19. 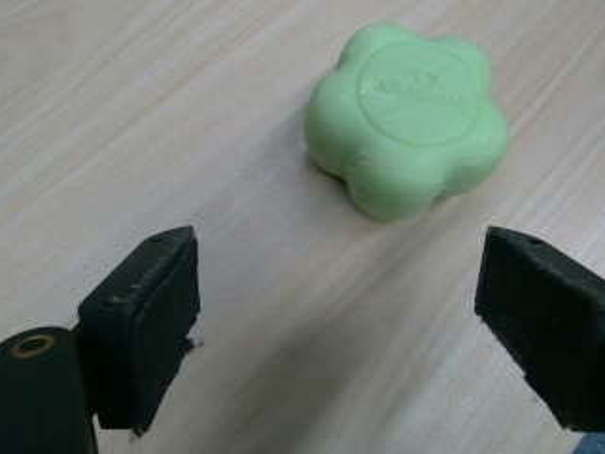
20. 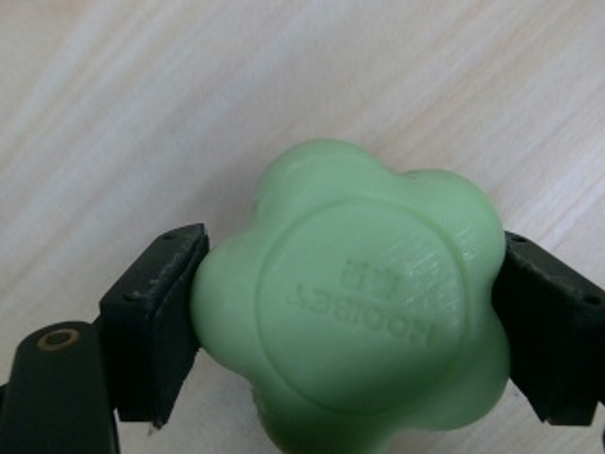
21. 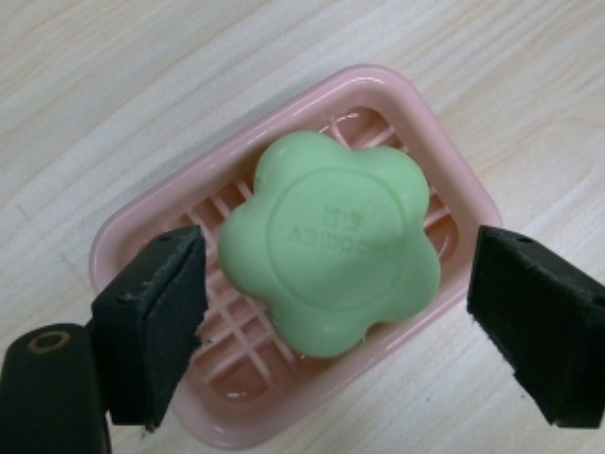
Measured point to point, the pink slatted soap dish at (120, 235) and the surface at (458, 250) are 115 mm apart.
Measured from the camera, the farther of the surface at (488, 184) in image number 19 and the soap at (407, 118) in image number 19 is the surface at (488, 184) in image number 19.
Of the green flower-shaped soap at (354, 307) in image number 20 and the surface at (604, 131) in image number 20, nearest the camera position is the green flower-shaped soap at (354, 307) in image number 20.
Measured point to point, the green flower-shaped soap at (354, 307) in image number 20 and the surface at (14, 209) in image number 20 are 120 mm apart.
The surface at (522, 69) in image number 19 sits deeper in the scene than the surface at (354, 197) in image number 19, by 35 mm.
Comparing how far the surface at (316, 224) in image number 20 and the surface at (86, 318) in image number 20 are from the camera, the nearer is the surface at (316, 224) in image number 20.
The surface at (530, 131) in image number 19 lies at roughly 164 mm from the camera.
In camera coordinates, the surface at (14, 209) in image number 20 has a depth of 132 mm.
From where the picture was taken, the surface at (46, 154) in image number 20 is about 131 mm away.
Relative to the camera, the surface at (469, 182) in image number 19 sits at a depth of 129 mm.
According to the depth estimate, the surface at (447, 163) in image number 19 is 122 mm from the camera.
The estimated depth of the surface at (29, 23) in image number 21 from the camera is 159 mm.
